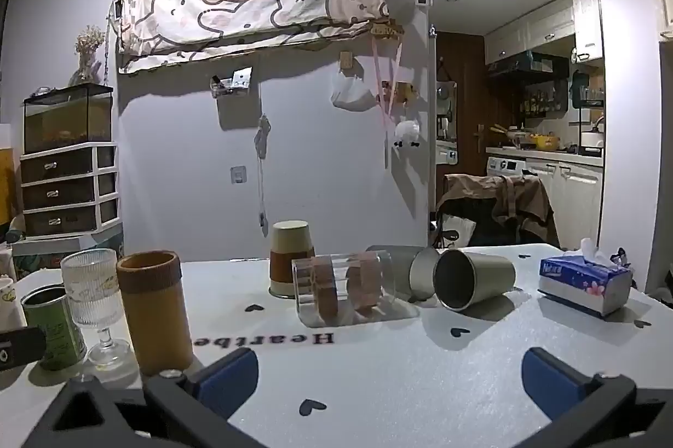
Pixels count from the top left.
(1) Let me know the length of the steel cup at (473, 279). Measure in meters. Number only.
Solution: 0.116
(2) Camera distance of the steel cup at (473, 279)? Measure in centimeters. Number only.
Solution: 55.2
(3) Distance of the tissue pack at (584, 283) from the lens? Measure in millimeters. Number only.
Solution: 510
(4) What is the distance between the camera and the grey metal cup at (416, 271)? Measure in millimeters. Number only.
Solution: 564
